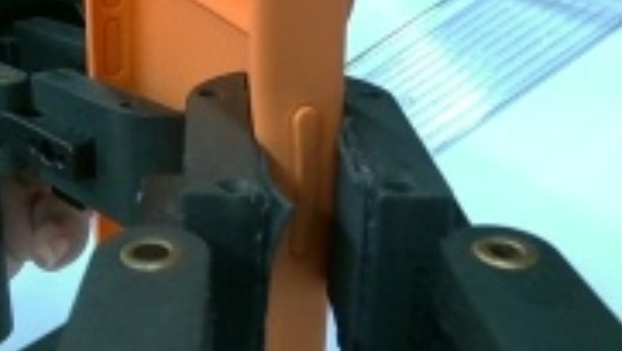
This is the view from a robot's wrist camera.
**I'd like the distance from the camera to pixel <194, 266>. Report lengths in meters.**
0.065

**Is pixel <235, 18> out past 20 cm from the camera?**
no

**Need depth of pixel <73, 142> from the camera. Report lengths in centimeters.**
13.1

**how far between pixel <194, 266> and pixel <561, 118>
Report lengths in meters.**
0.329

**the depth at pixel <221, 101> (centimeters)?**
9.5

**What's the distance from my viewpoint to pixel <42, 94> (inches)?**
5.5

